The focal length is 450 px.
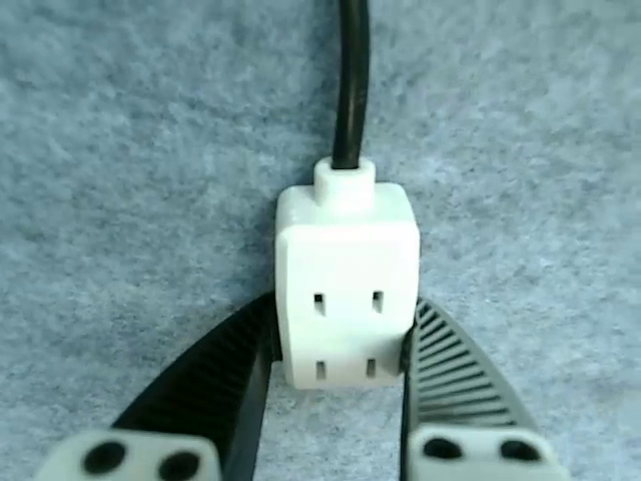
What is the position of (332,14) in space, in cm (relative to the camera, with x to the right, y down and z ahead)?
(0.2, -4.5, 9.1)

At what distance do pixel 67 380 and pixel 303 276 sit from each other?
0.343 ft

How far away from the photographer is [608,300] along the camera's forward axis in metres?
0.140

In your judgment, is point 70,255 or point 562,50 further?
point 70,255

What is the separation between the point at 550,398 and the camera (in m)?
0.168

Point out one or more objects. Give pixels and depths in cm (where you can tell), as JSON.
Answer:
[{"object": "black cable", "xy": [353, 81]}, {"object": "white outlet socket", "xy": [346, 272], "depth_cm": 10.1}]

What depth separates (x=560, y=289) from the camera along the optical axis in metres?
0.136

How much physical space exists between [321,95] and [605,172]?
7.4 cm

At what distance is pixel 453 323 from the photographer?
4.40 inches

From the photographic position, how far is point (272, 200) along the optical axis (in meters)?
0.115

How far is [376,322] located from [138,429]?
0.055 metres

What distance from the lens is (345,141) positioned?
9.5 centimetres

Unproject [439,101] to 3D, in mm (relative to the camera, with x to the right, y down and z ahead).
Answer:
(27, -31, 102)

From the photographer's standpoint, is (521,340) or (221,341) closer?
(221,341)

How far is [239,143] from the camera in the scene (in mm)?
106

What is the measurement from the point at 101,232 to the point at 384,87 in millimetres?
80

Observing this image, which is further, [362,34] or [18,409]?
[18,409]

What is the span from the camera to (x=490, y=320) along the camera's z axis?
0.143 metres
